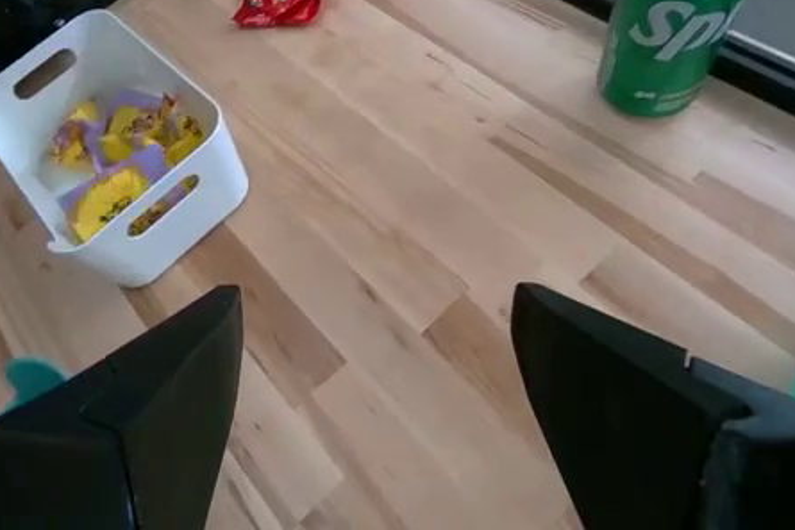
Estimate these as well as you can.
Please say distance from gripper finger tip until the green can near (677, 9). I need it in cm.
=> 29.7 centimeters
